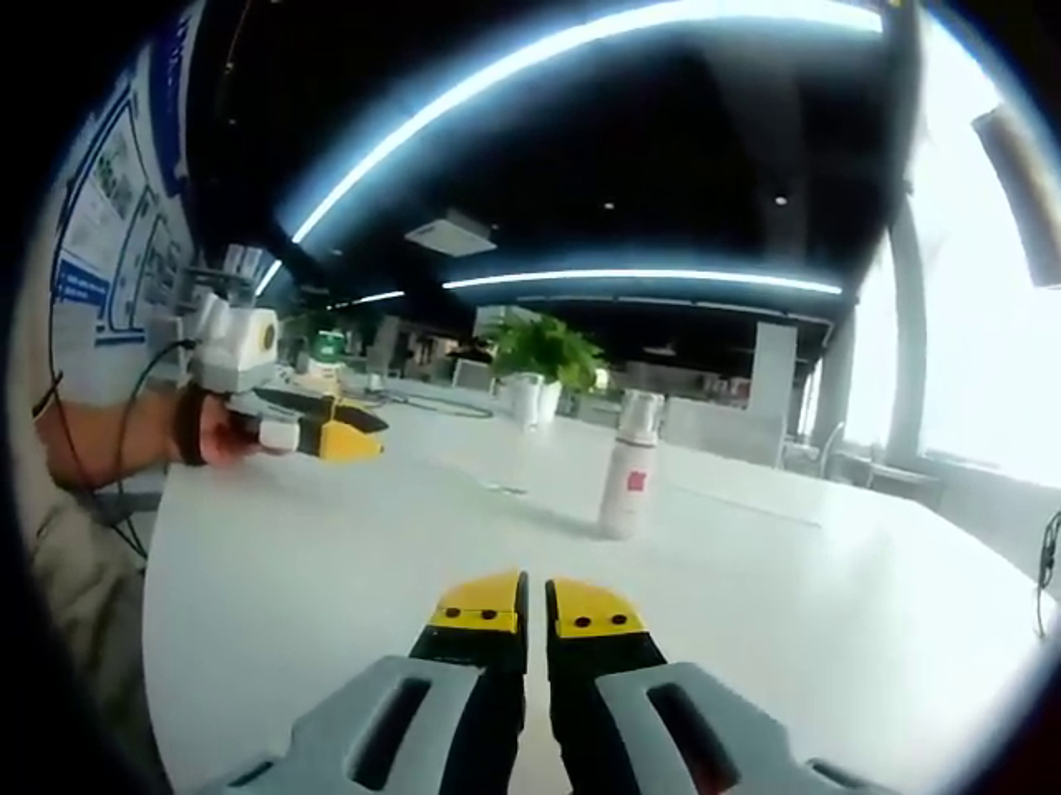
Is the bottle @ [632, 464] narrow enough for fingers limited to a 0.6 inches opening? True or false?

False.

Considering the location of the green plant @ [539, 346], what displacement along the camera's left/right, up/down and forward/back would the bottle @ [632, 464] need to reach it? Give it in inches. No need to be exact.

Left 3 inches, then up 8 inches, then forward 26 inches.

